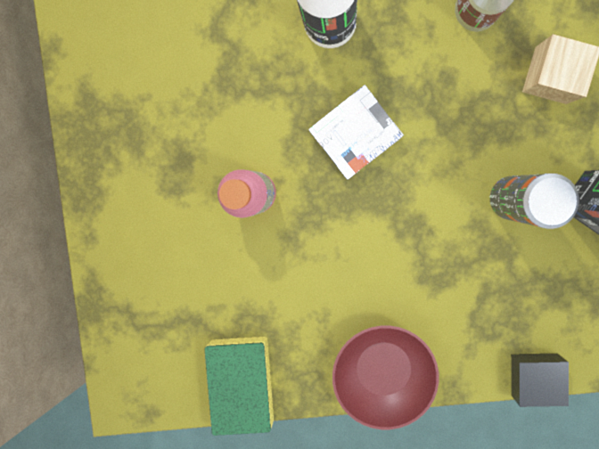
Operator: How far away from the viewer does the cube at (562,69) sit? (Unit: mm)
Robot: 565 millimetres
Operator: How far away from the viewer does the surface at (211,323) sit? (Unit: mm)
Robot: 678 millimetres
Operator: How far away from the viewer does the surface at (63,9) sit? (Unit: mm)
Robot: 665 millimetres
